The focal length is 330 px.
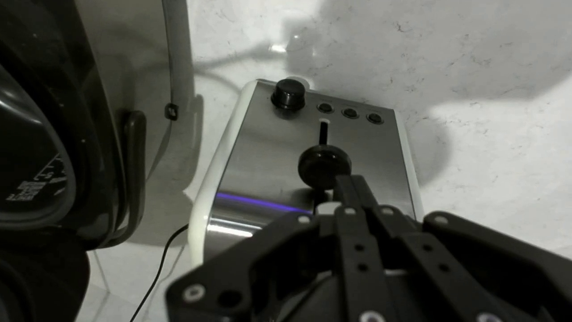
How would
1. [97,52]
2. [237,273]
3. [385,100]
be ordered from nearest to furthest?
[237,273], [97,52], [385,100]

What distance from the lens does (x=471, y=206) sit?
0.42m

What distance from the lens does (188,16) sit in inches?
11.31

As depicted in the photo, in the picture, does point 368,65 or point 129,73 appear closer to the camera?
point 129,73

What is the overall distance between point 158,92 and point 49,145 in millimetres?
130

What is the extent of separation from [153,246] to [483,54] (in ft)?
1.81

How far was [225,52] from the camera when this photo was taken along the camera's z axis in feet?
1.01

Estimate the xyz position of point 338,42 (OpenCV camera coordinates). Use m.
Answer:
(0.044, -0.107, 0.292)

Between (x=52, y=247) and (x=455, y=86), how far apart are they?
1.263ft

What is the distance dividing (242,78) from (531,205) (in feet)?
1.23

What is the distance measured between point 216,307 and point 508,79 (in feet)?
1.07

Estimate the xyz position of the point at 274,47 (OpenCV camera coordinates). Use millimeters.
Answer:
(-13, -105, 299)

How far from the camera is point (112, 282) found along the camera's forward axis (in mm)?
694

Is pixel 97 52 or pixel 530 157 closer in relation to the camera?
pixel 97 52

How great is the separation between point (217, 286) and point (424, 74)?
28.6 centimetres

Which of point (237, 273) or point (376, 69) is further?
point (376, 69)

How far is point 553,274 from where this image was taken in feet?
0.30

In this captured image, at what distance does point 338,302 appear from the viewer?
0.08 m

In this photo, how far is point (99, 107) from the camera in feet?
0.63

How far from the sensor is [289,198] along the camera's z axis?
214 millimetres

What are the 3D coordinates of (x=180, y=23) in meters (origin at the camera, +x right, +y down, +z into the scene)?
(-0.096, -0.124, 0.292)

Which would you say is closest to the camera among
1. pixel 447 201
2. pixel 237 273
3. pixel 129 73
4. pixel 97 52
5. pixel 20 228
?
pixel 237 273

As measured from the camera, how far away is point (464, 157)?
1.201ft
